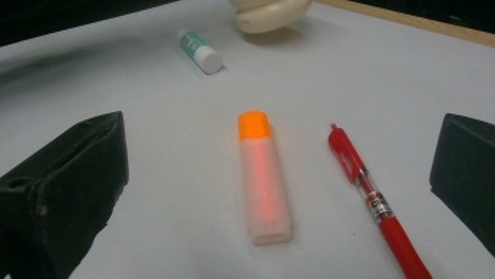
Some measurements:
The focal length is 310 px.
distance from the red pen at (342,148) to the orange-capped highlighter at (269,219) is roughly 3.4 inches
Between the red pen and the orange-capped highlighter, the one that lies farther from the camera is the red pen.
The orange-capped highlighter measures 1.0 inches across.
